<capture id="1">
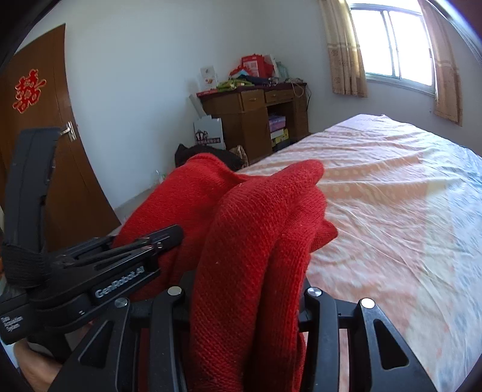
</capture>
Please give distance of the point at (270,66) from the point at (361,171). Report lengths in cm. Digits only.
208.9
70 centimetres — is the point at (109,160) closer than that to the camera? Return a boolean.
false
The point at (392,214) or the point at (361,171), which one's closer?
point at (392,214)
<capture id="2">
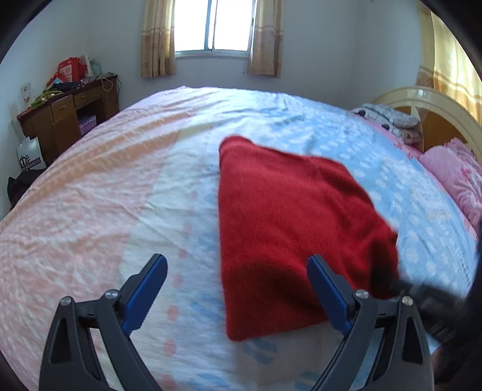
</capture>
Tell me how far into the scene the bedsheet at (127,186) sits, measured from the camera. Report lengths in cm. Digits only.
23.9
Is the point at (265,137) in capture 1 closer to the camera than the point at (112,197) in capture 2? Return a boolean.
false
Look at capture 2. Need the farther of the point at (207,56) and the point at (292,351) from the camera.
point at (207,56)
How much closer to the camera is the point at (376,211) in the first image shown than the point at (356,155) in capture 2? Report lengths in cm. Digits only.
18.0
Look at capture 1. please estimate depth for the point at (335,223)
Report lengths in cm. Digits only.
22.4
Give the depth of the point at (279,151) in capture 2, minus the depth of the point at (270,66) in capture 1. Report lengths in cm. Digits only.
-141.4
